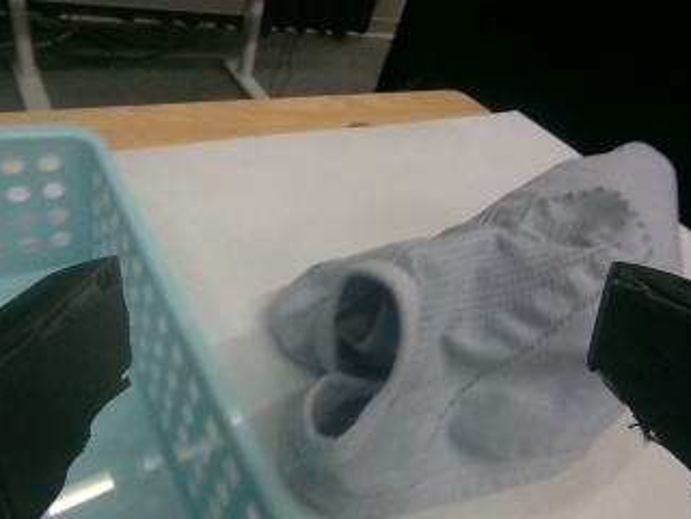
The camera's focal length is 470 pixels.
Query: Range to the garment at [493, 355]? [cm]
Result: 22.0 cm
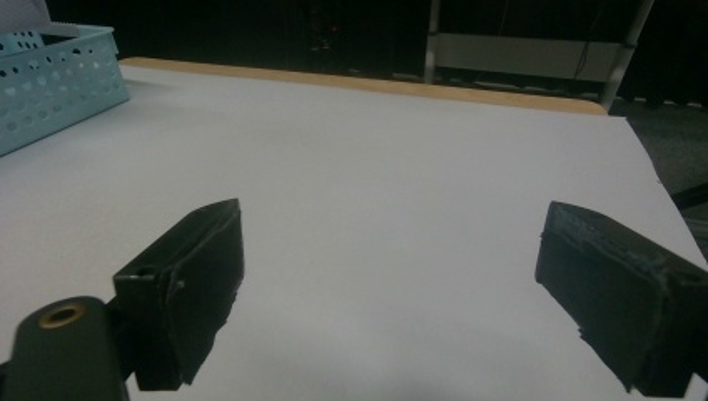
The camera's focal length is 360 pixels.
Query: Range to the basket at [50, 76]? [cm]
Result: 37.4 cm
